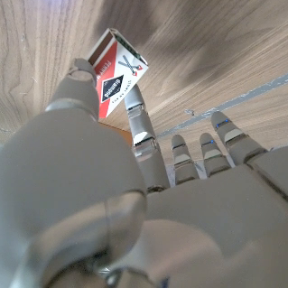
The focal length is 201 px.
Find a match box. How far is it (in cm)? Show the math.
Location: (114, 75)
Edge pixels: (89, 59), (129, 90)
Span in pixels = √((129 − 89)² + (90 − 59)²) = 51 px
Real span ≈ 3.2 cm
Distance = focal length × real span / span in pixels = 201 × 3.2 / 51 = 12.6 cm
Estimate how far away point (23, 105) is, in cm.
36.4
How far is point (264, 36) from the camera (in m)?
0.18
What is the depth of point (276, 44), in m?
0.18
